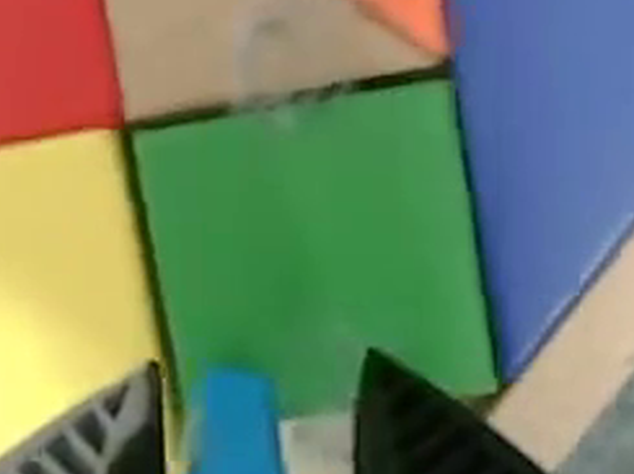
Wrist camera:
Prompt: Say how far the tan triangle at (218, 19) is from the green square at (309, 224). I need it in inches.
Response: 1.0 inches

Prompt: how wide the green square is? I need it in inches.
Response: 1.4 inches

